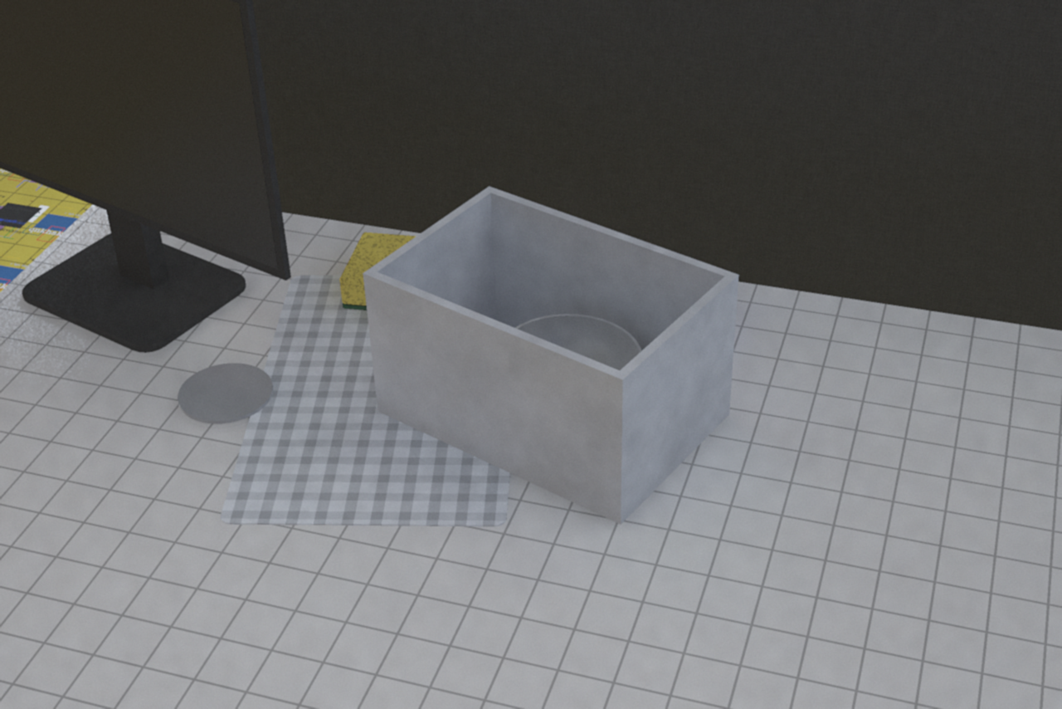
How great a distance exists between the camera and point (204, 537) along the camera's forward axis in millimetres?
1433

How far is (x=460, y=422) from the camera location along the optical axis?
1502 millimetres

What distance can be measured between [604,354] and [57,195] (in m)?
2.00

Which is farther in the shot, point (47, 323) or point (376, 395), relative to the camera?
point (47, 323)

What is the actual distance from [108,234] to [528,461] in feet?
2.25

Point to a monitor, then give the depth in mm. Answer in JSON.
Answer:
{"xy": [143, 154], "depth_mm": 1616}

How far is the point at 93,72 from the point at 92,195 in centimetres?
16.9

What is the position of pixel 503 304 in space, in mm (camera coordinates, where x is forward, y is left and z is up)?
(1670, 30, 55)

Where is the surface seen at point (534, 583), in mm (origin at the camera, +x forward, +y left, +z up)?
(1374, -3, -205)

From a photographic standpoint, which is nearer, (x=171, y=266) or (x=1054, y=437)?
(x=1054, y=437)

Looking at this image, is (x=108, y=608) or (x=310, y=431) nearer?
(x=108, y=608)

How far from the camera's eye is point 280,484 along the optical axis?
148.9cm

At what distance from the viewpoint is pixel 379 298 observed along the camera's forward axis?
4.858ft

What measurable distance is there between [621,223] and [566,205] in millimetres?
80

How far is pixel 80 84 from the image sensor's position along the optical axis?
1617mm

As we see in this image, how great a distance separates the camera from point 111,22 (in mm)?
1534

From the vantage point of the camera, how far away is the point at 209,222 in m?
1.61

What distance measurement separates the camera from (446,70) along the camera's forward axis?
2047mm
